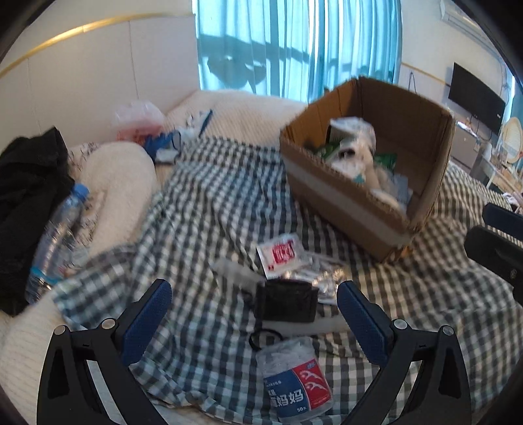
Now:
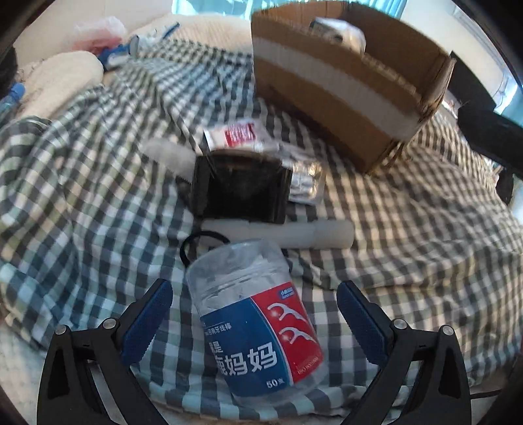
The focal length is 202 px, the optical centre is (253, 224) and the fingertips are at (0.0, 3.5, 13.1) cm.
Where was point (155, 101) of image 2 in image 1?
[213, 219]
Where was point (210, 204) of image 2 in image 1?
[266, 312]
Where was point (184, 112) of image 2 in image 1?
[239, 231]
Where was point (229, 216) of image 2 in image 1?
[279, 319]
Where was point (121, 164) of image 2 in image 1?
[199, 278]
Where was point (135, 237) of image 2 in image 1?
[217, 330]
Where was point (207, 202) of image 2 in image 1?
[264, 310]
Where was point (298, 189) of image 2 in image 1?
[324, 294]
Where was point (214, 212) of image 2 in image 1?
[269, 316]
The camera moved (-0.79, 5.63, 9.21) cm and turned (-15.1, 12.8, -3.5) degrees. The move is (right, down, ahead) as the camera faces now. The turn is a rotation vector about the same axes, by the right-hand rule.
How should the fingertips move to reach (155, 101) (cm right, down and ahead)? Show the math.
Same point in image 1: (213, 219)
Lens distortion: too large to triangulate
Depth by eye ≈ 19.3 cm
Right of the camera ≈ -12.2 cm
Down from the camera ≈ -15.2 cm
Offset = (right, down, depth) - fingertips = (-12.2, -15.2, 19.3) - (0.0, 3.5, 13.1) = (-12.2, -18.7, 6.2) cm
Between the fingers? no
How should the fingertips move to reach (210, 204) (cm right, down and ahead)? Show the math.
Same point in image 1: (266, 312)
Lens distortion: too large to triangulate
Depth by eye ≈ 14.6 cm
Right of the camera = (x - centre x) × depth / focal length = (210 - 253) × 14.6 / 202 = -3.1 cm
Down from the camera = (y - centre y) × depth / focal length = (204 - 224) × 14.6 / 202 = -1.4 cm
Offset = (right, down, depth) - fingertips = (-3.1, -1.4, 14.6) - (0.0, 3.5, 13.1) = (-3.1, -4.9, 1.5) cm
Between the fingers? no
